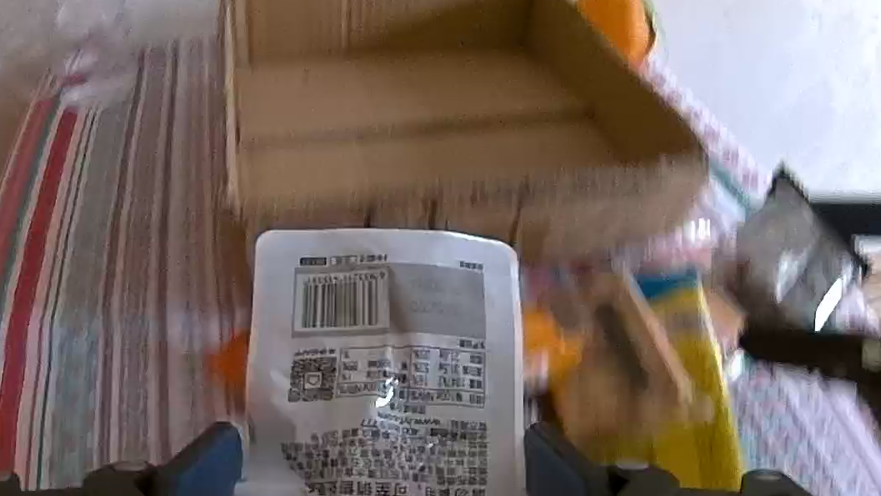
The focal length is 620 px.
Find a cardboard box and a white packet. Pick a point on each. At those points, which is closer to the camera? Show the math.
Cardboard box: at (466, 102), depth ≈ 41.5 cm
White packet: at (382, 482), depth ≈ 14.0 cm
Compare the depths: 14.0 < 41.5
Closer to the camera: white packet
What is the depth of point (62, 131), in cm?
40.2
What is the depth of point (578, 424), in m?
0.25
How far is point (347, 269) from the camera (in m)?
0.16
